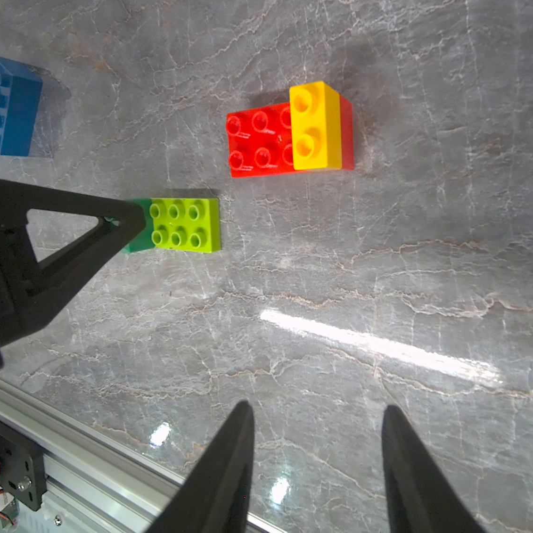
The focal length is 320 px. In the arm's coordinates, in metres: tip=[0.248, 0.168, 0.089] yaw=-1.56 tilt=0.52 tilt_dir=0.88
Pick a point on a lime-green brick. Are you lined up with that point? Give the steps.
Lime-green brick: at (185, 219)
Spot straight below the gripper: (376, 322)
Gap right in the image ≈ -0.119 m
Gap up in the image ≈ 0.047 m
Image right, in the arm's axes = (cos(yaw), sin(yaw)) = (cos(-1.56), sin(-1.56)) = (0.011, -1.000)
Image up, in the arm's axes = (-sin(yaw), cos(yaw)) = (1.000, 0.011)
Move = gap right * image right + gap up * image up = -0.119 * (0.011, -1.000) + 0.047 * (1.000, 0.011) = (0.046, 0.120) m
Goal = tip + move = (0.248, 0.168) + (0.046, 0.120) = (0.294, 0.288) m
Length of the move = sqrt(0.046^2 + 0.120^2) = 0.129 m
Lined up (within 0.02 m)? 0.129 >= 0.02, so no
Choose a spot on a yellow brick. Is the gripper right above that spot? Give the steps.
Yellow brick: at (314, 98)
Spot straight below the gripper: (376, 322)
Gap right in the image ≈ -0.020 m
Gap up in the image ≈ 0.098 m
Image right, in the arm's axes = (cos(yaw), sin(yaw)) = (cos(-1.56), sin(-1.56)) = (0.011, -1.000)
Image up, in the arm's axes = (-sin(yaw), cos(yaw)) = (1.000, 0.011)
Move = gap right * image right + gap up * image up = -0.020 * (0.011, -1.000) + 0.098 * (1.000, 0.011) = (0.098, 0.021) m
Goal = tip + move = (0.248, 0.168) + (0.098, 0.021) = (0.346, 0.189) m
Length of the move = sqrt(0.098^2 + 0.021^2) = 0.100 m
Lined up (within 0.02 m)? 0.100 >= 0.02, so no
